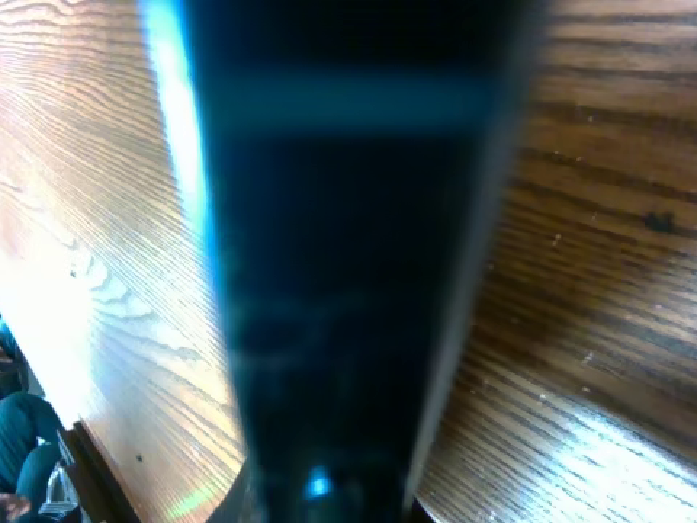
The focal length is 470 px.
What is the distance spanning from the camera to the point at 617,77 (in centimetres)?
8.0

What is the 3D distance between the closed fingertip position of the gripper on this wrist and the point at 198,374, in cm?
14.9

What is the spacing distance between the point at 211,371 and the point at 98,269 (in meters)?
0.147

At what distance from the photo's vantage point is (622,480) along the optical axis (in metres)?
0.092

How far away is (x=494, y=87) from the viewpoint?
0.085 metres

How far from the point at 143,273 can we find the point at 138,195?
0.044 meters

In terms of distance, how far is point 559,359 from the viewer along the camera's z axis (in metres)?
0.097

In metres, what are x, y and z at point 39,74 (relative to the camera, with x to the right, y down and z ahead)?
(-0.213, -0.129, 0.318)

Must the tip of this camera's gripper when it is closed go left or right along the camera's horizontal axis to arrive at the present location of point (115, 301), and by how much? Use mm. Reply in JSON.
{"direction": "left", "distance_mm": 144}

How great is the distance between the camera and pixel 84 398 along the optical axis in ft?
1.341

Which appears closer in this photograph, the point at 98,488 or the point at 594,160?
the point at 594,160

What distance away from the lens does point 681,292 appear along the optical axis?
0.080 meters

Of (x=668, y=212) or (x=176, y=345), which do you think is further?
(x=176, y=345)

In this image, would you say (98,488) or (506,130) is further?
(98,488)

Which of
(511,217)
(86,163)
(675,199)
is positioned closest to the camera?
(675,199)

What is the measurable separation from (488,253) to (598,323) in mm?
25

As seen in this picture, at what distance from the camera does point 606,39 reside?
0.080m

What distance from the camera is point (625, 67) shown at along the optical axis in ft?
0.259

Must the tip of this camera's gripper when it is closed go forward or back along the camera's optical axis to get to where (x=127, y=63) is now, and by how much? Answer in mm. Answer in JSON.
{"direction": "forward", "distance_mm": 120}

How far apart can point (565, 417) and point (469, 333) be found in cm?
2.6

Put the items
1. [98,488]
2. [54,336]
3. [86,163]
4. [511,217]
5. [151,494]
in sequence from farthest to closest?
[54,336] → [98,488] → [151,494] → [86,163] → [511,217]

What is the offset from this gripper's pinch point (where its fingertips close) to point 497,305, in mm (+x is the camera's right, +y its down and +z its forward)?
(35, -25, 9)

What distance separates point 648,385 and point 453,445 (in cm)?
5.0

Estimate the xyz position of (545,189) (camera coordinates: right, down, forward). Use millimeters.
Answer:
(38, -14, 92)

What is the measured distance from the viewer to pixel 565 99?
3.40 inches

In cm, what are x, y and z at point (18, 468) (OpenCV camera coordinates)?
(-120.3, 75.5, 168.0)

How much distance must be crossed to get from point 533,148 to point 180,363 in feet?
0.664
